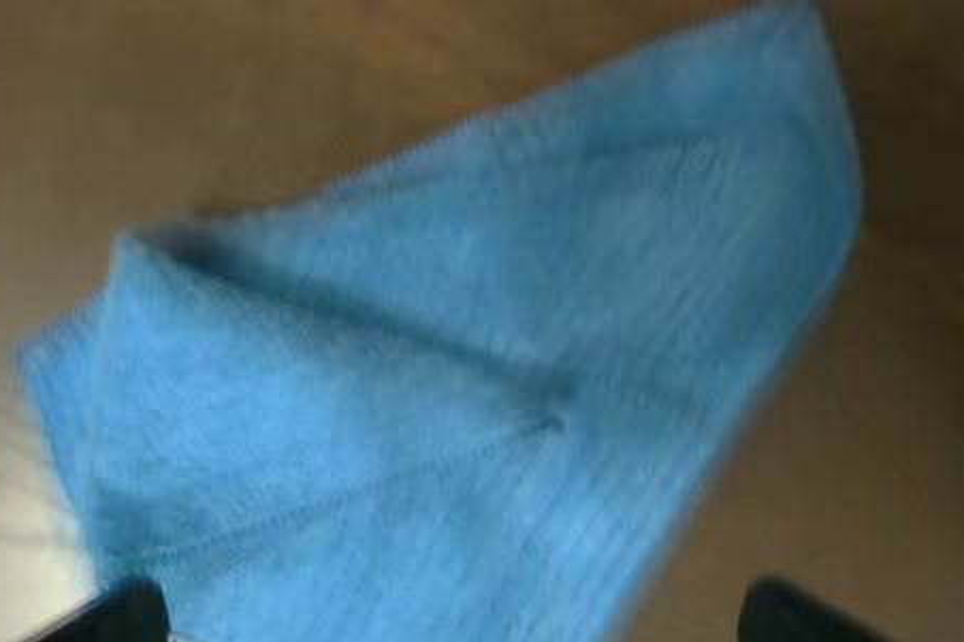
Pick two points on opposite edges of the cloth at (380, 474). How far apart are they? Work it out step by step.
True size ≈ 25.6 cm
Edges: (98, 576), (808, 321)
Size in pixels = sqrt((808 - 98)^2 + (576 - 321)^2) = 754 px
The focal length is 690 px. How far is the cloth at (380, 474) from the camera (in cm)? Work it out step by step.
Distance = focal length * true size / size in pixels = 690 * 25.6 / 754 = 23.4 cm
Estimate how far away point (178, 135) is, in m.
0.23
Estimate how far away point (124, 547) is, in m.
0.23
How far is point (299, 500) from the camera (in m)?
0.23
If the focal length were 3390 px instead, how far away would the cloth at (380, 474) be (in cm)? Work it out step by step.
Distance = focal length * true size / size in pixels = 3390 * 25.6 / 754 = 115.1 cm
